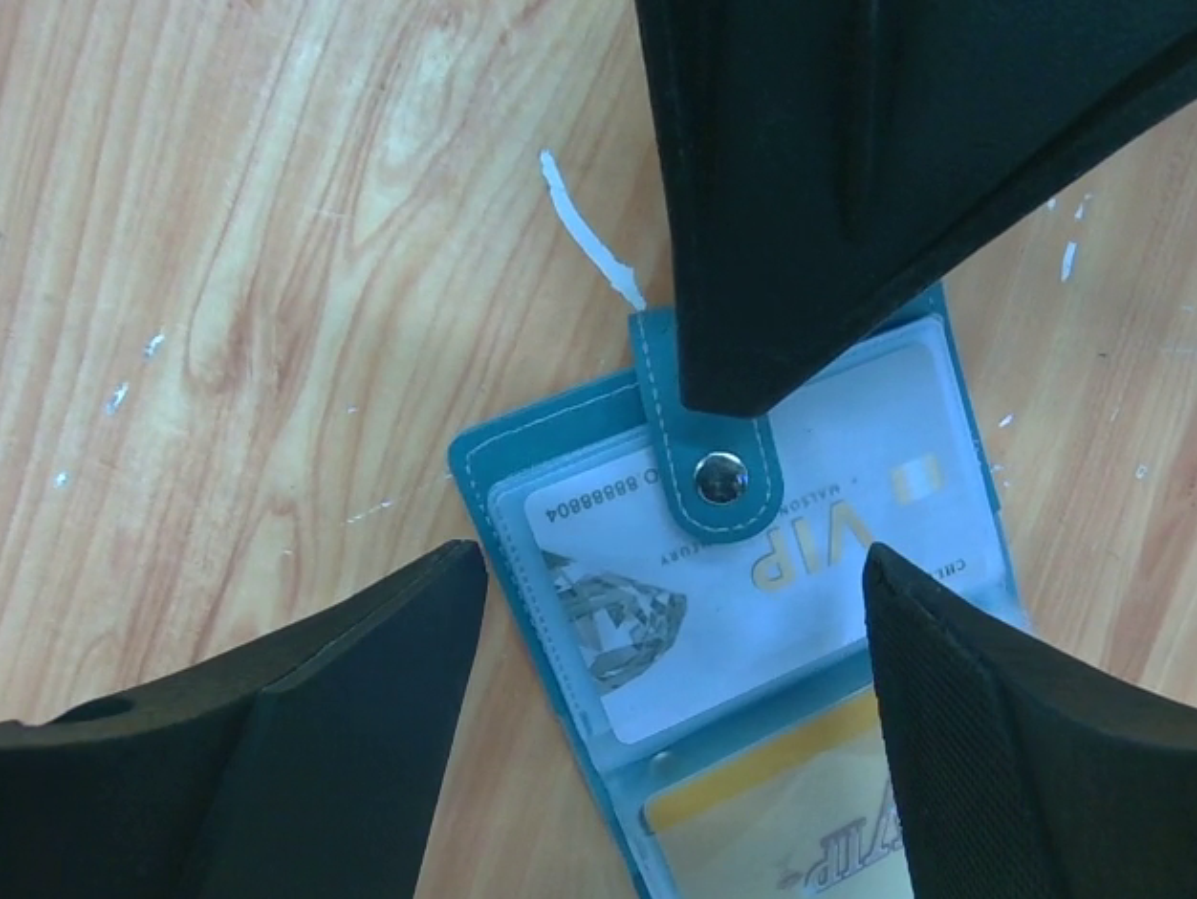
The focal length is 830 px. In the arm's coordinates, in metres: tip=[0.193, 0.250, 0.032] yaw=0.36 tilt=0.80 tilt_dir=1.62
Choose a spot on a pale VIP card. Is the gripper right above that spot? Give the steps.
Pale VIP card: at (700, 620)
Spot straight below the gripper: (653, 553)
Gap right in the image ≈ 0.009 m
Gap up in the image ≈ -0.014 m
Image right, in the arm's axes = (cos(yaw), sin(yaw)) = (cos(0.36), sin(0.36)) = (0.936, 0.352)
Image up, in the arm's axes = (-sin(yaw), cos(yaw)) = (-0.352, 0.936)
Move = gap right · image right + gap up · image up = 0.009 · (0.936, 0.352) + (-0.014) · (-0.352, 0.936) = (0.013, -0.010) m
New position = tip + move = (0.193, 0.250) + (0.013, -0.010) = (0.206, 0.240) m
Length of the move = √(0.013² + (-0.010)²) = 0.016 m
Lined up (within 0.02 m)? 0.016 < 0.02, so yes
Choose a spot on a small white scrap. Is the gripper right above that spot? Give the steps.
Small white scrap: at (622, 276)
Spot straight below the gripper: (653, 553)
Gap right in the image ≈ -0.004 m
Gap up in the image ≈ 0.052 m
Image right, in the arm's axes = (cos(yaw), sin(yaw)) = (cos(0.36), sin(0.36)) = (0.936, 0.352)
Image up, in the arm's axes = (-sin(yaw), cos(yaw)) = (-0.352, 0.936)
Move = gap right · image right + gap up · image up = -0.004 · (0.936, 0.352) + 0.052 · (-0.352, 0.936) = (-0.022, 0.047) m
New position = tip + move = (0.193, 0.250) + (-0.022, 0.047) = (0.171, 0.297) m
Length of the move = √((-0.022)² + 0.047²) = 0.052 m
Lined up (within 0.02 m)? 0.052 ≥ 0.02, so no
